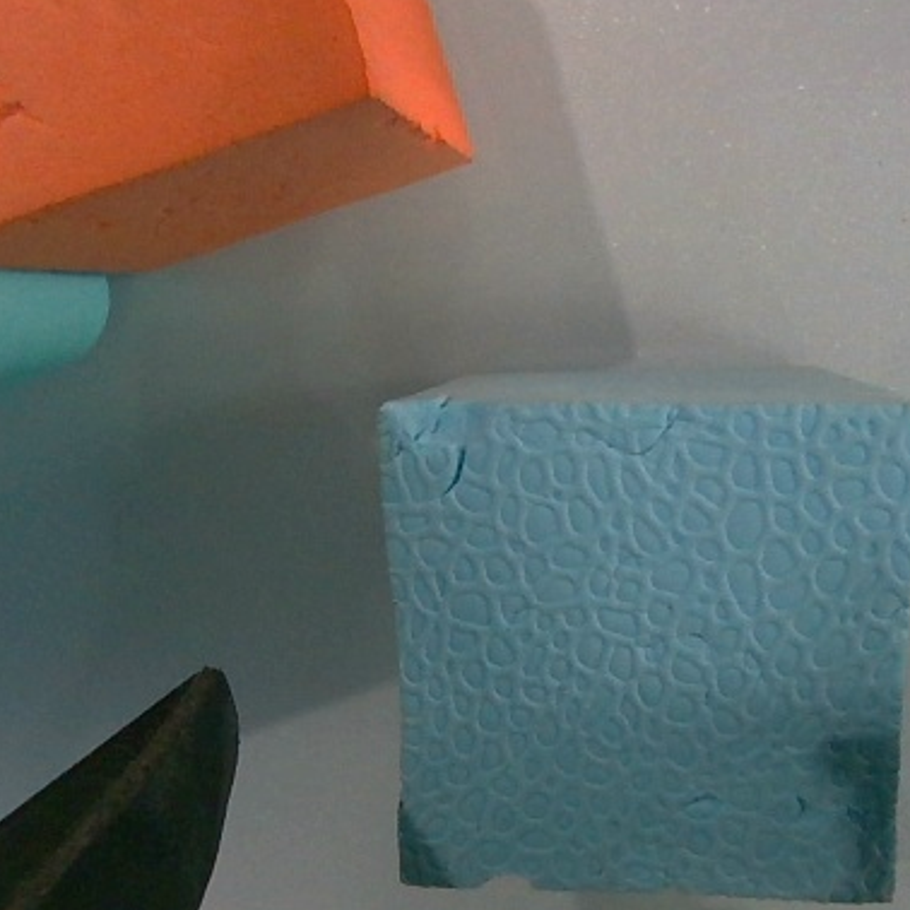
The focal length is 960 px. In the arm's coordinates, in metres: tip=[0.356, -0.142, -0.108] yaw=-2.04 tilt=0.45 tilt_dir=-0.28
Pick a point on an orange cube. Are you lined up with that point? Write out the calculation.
Orange cube: at (114, 63)
Going straight down, the gripper lands at: (607, 694)
Gap right in the picture ≈ -0.056 m
Gap up in the picture ≈ 0.068 m
Picture right, in the arm's axes = (cos(yaw), sin(yaw)) = (cos(-2.04), sin(-2.04)) = (-0.452, -0.892)
Picture up, in the arm's axes = (-sin(yaw), cos(yaw)) = (0.892, -0.452)
Move = gap right · picture right + gap up · picture up = -0.056 · (-0.452, -0.892) + 0.068 · (0.892, -0.452) = (0.086, 0.019) m
Goal = tip + move = (0.356, -0.142) + (0.086, 0.019) = (0.442, -0.123) m
Distance to move = √(0.086² + 0.019²) = 0.088 m
Lined up (within 0.02 m)? 0.088 ≥ 0.02, so no
